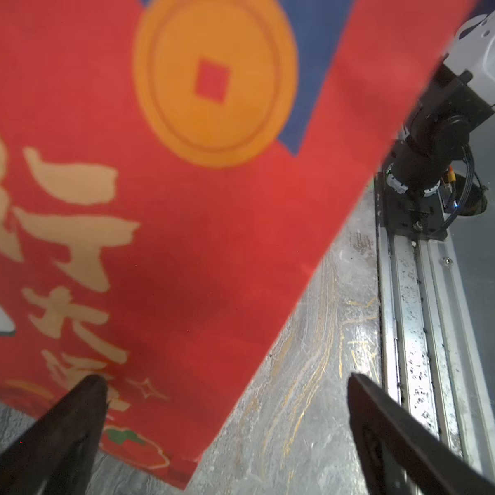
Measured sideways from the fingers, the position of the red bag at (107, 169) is 2.5 centimeters left.
